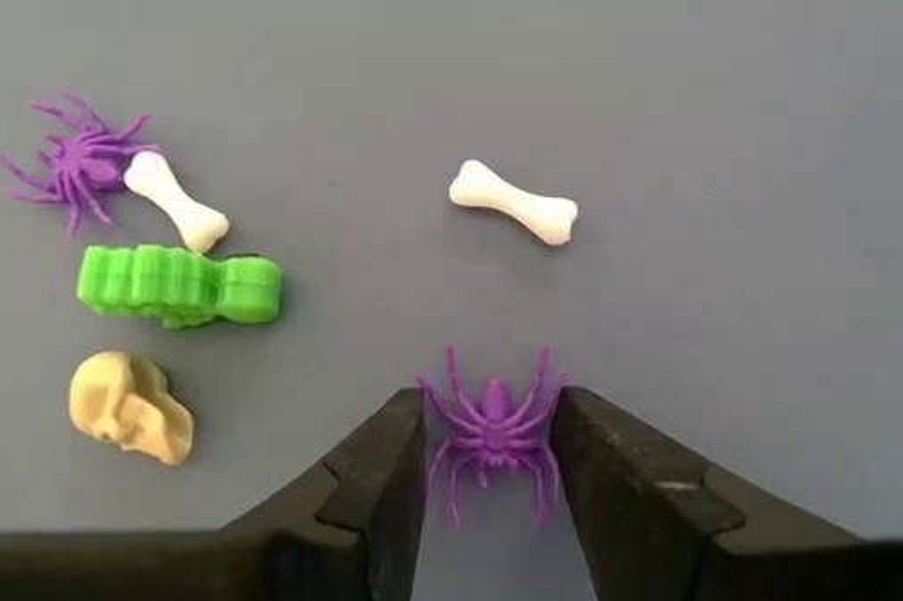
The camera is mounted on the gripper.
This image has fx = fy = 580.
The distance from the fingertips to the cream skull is 63 millimeters.
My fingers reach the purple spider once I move 1 millimeter left, 4 millimeters up and 5 millimeters back.
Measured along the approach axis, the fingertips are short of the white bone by 12 millimeters.
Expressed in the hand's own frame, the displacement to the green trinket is 55 millimeters left, 27 millimeters up and 1 millimeter back.
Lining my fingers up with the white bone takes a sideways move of 3 millimeters right.
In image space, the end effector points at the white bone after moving up.
